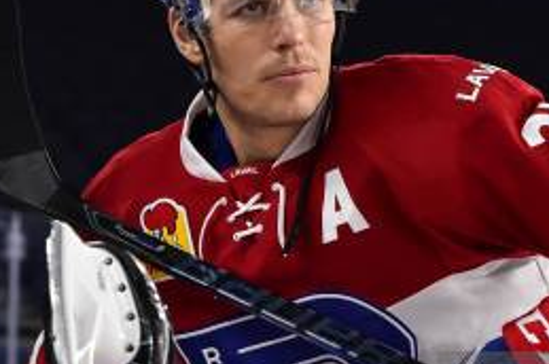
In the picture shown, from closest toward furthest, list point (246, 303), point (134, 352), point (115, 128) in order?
point (134, 352) < point (246, 303) < point (115, 128)

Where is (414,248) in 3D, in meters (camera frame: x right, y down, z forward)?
(0.13, 0.06, 3.65)

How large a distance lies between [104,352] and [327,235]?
1246 mm

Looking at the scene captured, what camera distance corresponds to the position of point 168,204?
3920mm

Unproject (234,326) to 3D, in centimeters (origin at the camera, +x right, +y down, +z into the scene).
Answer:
(-4, 13, 372)

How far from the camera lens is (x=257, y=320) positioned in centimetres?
370

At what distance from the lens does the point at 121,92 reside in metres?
19.0

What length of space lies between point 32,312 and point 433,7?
8.92m

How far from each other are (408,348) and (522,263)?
16 centimetres

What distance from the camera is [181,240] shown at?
12.7 feet

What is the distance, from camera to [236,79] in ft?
12.6

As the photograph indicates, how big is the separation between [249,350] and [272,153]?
26cm

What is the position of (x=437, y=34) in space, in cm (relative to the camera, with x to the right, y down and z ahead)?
(82, -74, 2042)

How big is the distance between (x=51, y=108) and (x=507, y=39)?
11.5ft

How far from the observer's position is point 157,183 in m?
3.97

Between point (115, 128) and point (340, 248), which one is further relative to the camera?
point (115, 128)

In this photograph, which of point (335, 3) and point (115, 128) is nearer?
point (335, 3)

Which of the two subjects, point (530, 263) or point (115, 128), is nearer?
point (530, 263)

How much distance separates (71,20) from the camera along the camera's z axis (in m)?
19.8

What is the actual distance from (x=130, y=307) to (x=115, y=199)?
5.07 ft

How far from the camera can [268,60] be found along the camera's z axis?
12.4 ft

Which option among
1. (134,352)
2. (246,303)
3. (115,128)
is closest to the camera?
(134,352)

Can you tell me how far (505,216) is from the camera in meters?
3.59
